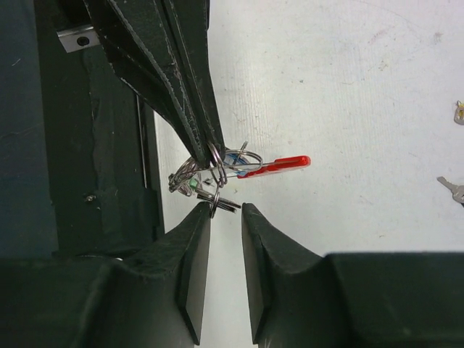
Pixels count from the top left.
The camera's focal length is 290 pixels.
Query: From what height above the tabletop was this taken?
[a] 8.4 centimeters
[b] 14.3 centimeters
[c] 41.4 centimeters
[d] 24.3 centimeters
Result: [c] 41.4 centimeters
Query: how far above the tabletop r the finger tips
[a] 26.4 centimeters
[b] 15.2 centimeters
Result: [a] 26.4 centimeters
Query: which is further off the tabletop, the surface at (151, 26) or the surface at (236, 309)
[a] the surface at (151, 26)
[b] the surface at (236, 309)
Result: [a] the surface at (151, 26)
